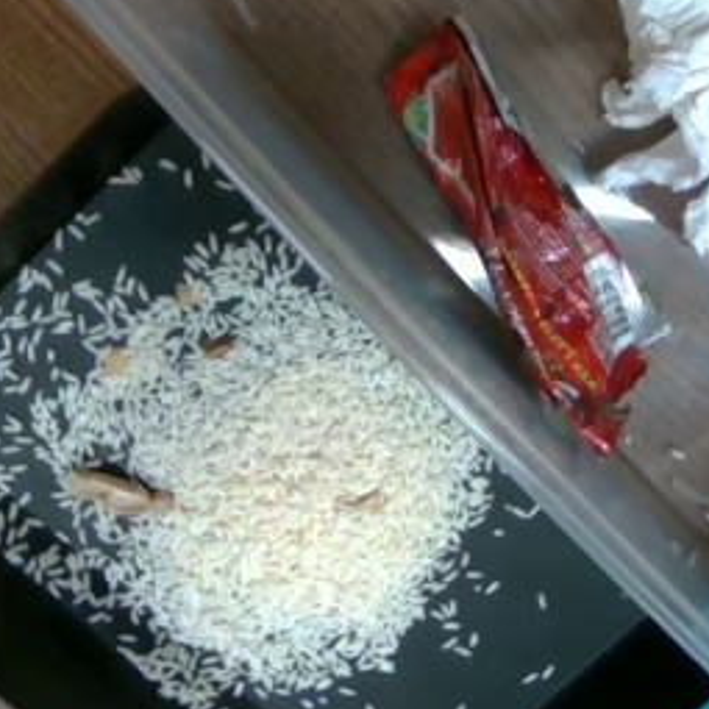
- To put the red snack wrapper dead centre, is aiming the camera a bit more to the left the correct fix?
- no
- Which side of centre would the red snack wrapper appear on in a copy of this photo wrongly mirrored left-to-right once, right or left?
- left
